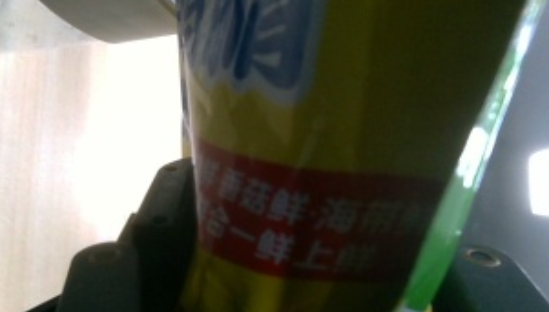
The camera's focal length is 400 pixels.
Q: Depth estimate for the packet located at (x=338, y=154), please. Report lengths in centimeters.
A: 4.8
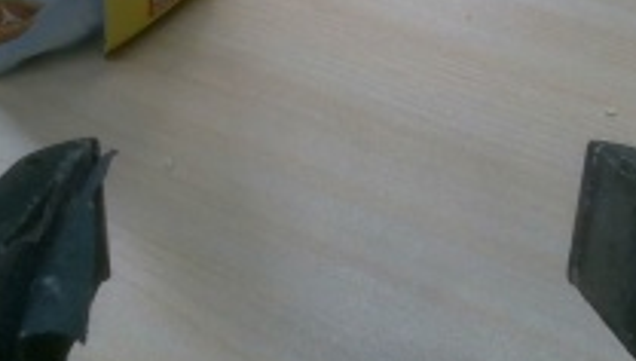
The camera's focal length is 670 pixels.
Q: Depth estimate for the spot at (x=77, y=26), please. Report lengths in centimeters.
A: 15.6
